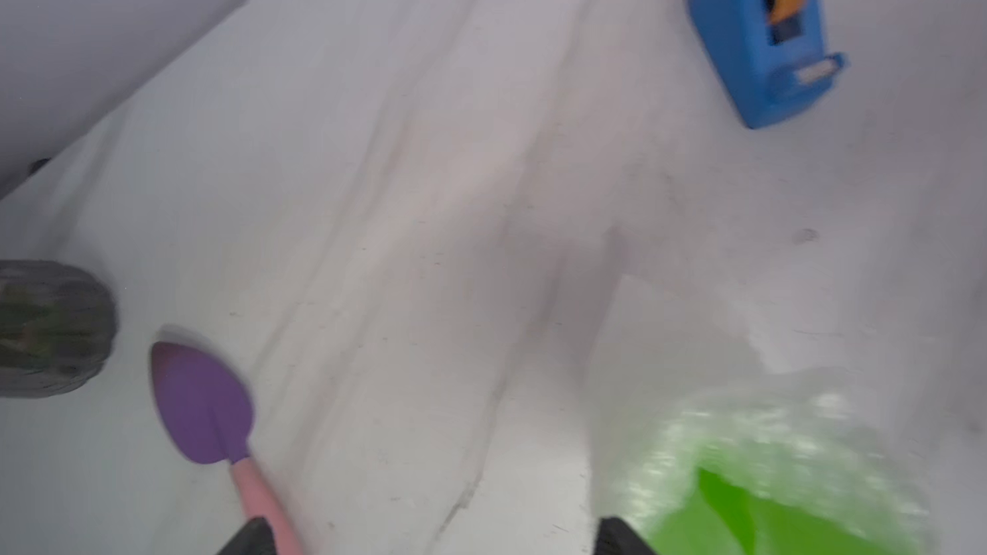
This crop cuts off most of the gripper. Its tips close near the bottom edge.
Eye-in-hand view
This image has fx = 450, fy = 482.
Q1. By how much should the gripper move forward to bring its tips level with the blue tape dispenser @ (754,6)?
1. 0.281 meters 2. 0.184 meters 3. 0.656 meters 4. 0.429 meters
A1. 1

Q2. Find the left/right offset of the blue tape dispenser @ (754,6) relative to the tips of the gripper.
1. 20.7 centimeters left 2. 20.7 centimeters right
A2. 2

